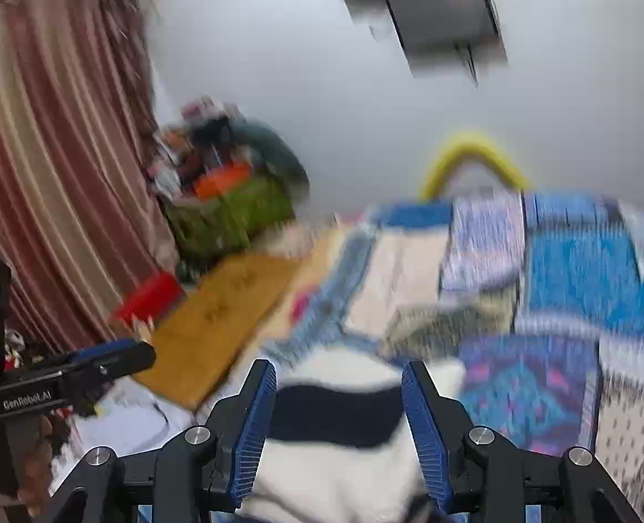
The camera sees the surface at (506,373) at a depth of 328 mm.
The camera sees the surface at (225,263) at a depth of 1112 mm.
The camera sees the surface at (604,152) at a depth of 1032 mm.
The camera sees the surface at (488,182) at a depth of 1387 mm.
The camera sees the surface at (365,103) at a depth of 1461 mm.
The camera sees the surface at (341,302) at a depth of 681 mm.
